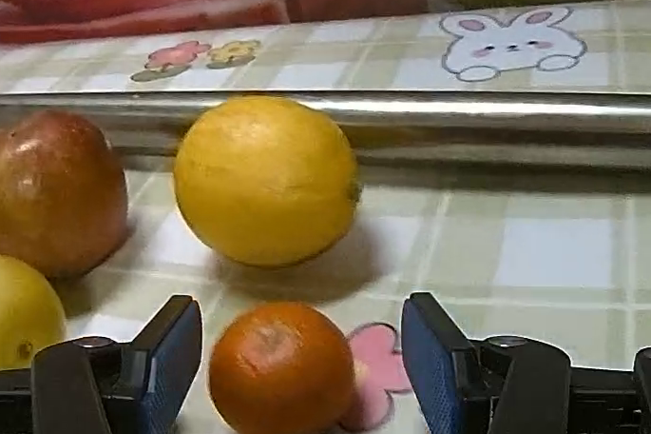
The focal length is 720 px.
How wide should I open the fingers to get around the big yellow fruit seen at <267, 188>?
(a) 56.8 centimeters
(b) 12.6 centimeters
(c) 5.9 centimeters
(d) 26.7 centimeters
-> (c)
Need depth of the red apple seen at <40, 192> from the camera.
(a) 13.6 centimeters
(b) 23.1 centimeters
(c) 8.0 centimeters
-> (b)
